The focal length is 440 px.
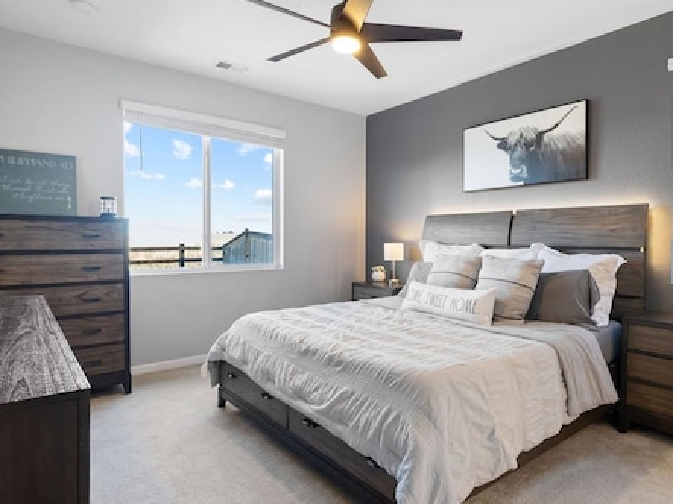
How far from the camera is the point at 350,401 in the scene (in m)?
2.00

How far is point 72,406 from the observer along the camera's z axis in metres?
0.75

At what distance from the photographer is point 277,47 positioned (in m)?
3.75

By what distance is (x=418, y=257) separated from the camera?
4.93 meters

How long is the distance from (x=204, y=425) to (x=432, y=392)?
1901mm

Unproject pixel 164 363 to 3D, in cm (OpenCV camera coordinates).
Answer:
(-156, 104, 436)

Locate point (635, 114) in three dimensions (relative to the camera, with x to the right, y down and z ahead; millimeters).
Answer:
(2184, -1002, 2977)

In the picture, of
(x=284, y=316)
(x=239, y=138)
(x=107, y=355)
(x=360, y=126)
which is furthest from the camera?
(x=360, y=126)

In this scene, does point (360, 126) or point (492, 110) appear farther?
point (360, 126)

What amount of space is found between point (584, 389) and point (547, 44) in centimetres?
272

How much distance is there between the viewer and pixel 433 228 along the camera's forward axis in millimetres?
4518

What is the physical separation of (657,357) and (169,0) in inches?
152

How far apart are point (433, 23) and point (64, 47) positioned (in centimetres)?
298

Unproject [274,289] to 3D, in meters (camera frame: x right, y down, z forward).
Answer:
(-0.65, 0.41, 5.04)

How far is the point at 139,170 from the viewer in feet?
14.2

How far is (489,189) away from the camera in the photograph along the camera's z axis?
4.03 m

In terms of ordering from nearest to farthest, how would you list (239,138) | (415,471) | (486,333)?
(415,471) → (486,333) → (239,138)

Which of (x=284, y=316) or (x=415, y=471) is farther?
(x=284, y=316)

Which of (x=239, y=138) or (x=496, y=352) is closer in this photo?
(x=496, y=352)

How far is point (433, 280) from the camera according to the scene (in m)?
3.42

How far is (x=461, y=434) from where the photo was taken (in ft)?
5.75

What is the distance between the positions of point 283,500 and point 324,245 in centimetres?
345

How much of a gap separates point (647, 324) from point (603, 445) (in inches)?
31.0
